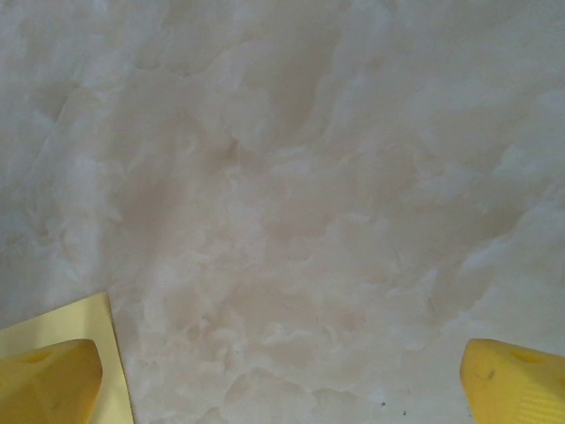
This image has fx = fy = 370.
The distance from the camera to the point at <366, 207> is 15 centimetres.
From the point at <510, 290> to the point at <234, 49> it is 16 centimetres.
Measured from the camera, the point at <234, 49> is 18 centimetres away.
The point at <443, 249> is at a depth of 14 centimetres.
From the look of it, the point at <455, 423> is 13 centimetres from the camera.
